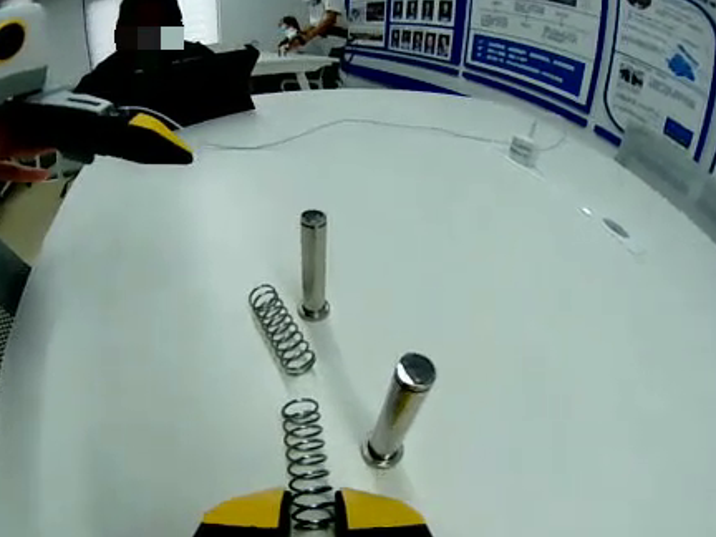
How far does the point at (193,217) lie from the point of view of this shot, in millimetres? ~257 millimetres.
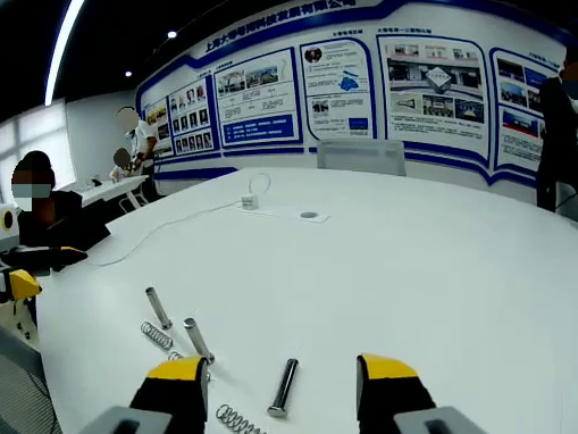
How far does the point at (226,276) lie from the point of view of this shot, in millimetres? ~349 millimetres.
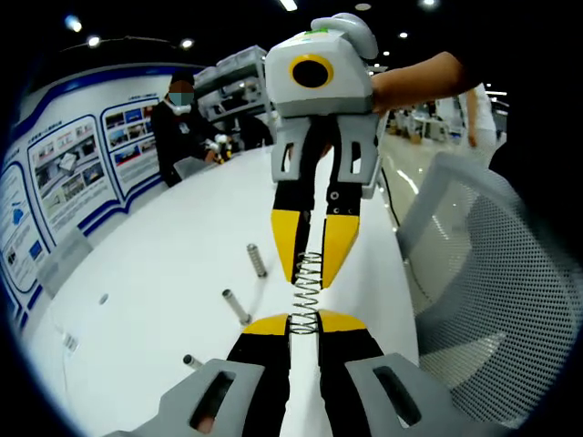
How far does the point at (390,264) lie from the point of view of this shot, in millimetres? ~253 millimetres.
